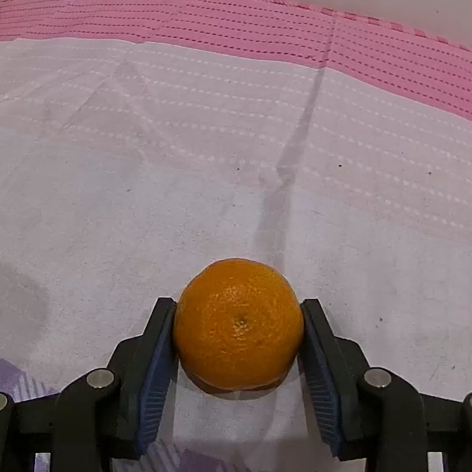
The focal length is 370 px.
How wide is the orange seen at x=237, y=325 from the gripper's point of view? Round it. 4 cm
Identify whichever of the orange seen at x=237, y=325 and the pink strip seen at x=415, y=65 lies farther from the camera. The pink strip is further away.
